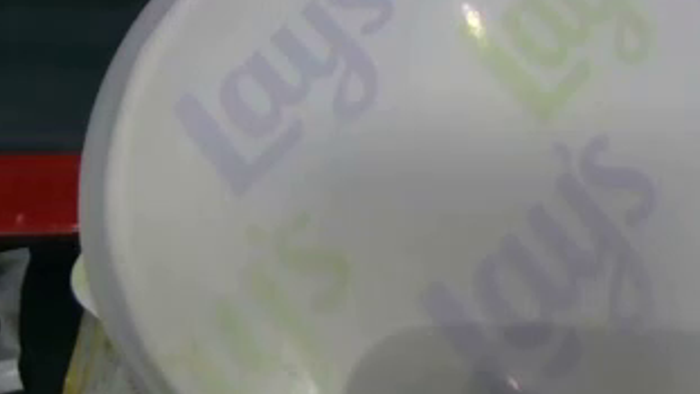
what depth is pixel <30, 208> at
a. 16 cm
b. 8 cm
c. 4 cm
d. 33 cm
d.
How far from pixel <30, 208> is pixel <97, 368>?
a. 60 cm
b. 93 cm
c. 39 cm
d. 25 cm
c.
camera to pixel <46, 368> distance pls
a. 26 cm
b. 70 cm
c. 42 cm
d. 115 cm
b.
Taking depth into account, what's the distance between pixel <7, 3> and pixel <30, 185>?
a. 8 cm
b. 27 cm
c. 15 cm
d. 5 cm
c.
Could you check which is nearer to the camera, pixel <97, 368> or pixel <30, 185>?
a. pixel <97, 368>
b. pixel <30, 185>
b.
